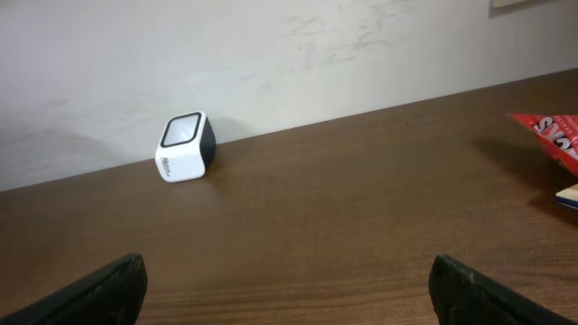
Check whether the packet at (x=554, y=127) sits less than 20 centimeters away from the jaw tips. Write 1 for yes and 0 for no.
0
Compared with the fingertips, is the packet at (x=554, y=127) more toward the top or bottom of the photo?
top
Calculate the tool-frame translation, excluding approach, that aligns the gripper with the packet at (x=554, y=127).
right: 29.8 centimeters and down: 2.9 centimeters
